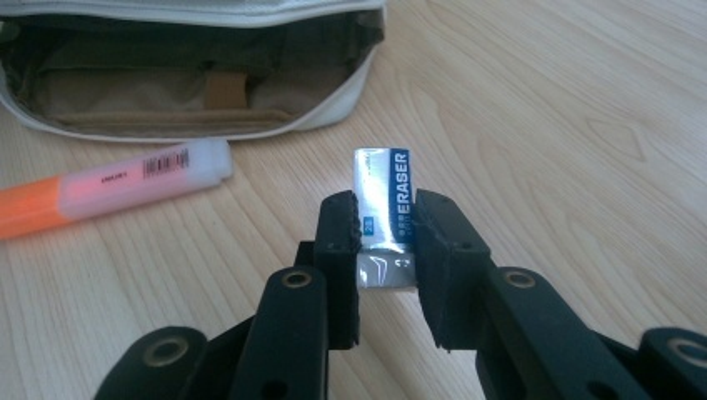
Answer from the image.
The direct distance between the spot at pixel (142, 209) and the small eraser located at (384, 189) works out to 0.143 meters.
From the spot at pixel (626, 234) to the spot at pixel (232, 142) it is 0.191 meters.
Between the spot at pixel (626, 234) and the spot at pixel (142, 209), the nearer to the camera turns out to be the spot at pixel (626, 234).
